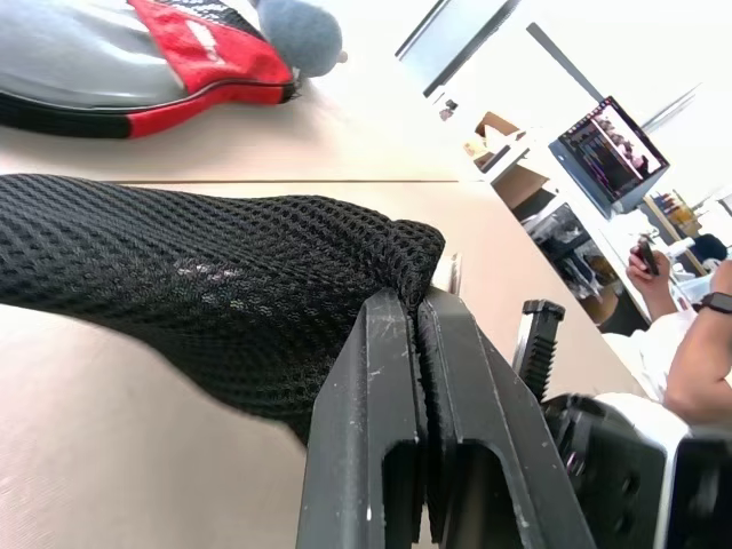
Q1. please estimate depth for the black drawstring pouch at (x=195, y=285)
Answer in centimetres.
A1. 9.5

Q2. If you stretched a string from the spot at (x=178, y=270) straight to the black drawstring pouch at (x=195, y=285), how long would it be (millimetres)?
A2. 5

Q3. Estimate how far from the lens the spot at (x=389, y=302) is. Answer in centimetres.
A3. 8.1

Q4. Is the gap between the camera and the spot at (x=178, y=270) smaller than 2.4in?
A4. No

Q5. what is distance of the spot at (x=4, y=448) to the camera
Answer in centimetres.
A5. 15.0

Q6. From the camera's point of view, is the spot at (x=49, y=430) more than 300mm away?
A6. No

